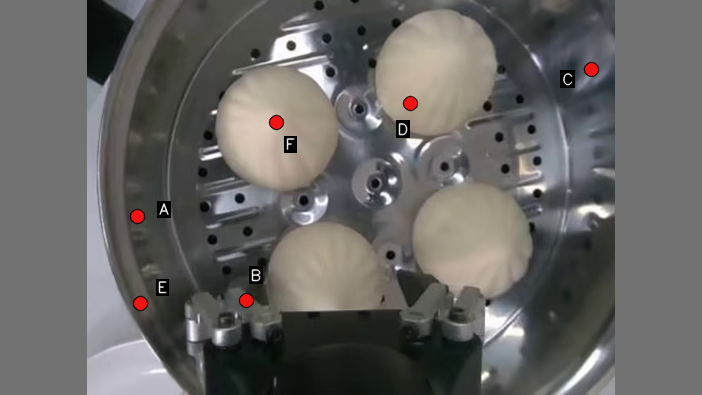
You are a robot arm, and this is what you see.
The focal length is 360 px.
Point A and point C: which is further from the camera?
point C
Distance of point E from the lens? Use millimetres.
~159 millimetres
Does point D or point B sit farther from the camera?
point D
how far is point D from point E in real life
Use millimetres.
~185 millimetres
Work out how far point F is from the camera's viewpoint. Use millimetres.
~194 millimetres
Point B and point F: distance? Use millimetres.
~96 millimetres
